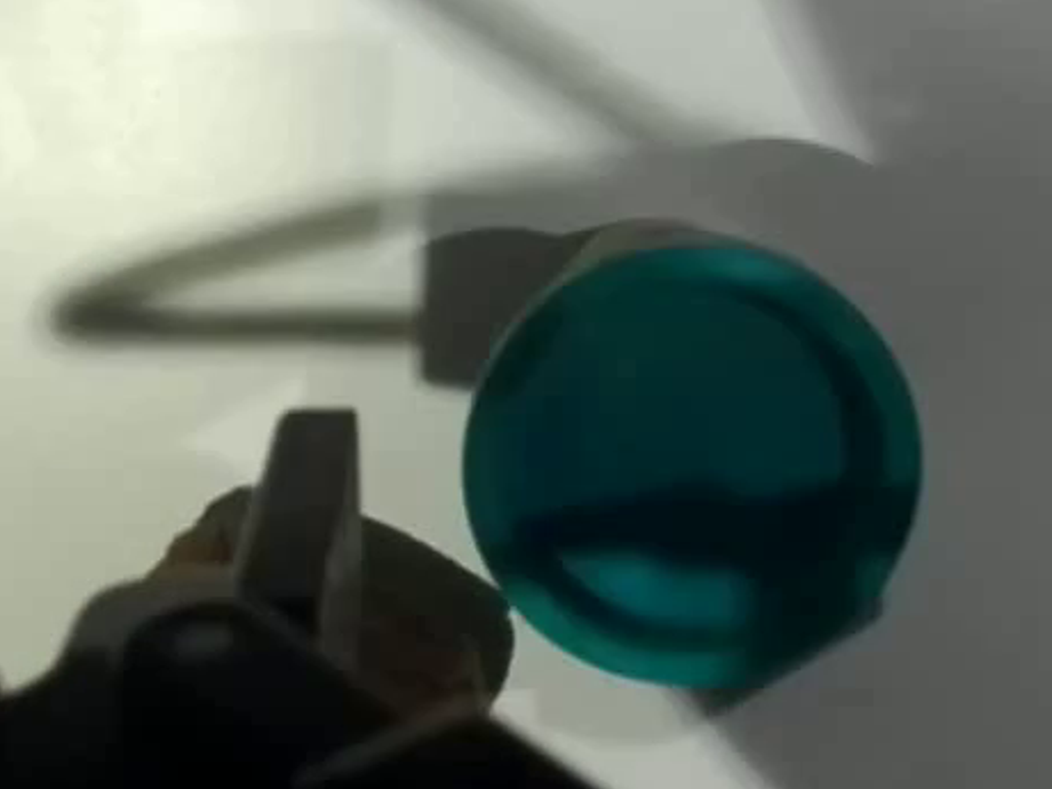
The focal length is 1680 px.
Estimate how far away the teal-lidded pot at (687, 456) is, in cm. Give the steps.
Real size: about 5.0 cm
Opposite edges: (483, 378), (902, 545)
Apparent size = sqrt((902 - 483)^2 + (545 - 378)^2) = 451 px
Distance from the camera = focal length * real size / apparent size = 1680 * 5.0 / 451 = 18.6 cm
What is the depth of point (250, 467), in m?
0.243
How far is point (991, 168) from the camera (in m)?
0.233
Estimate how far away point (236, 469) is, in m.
0.243
